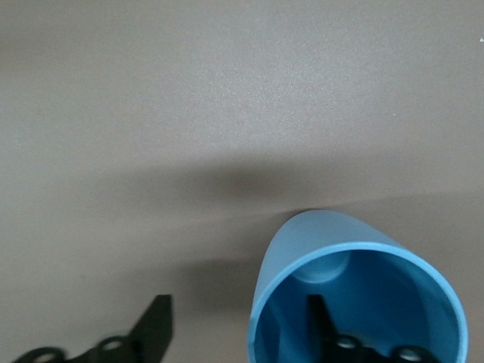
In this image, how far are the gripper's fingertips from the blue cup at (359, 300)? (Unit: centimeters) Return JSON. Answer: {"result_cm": 7.8}
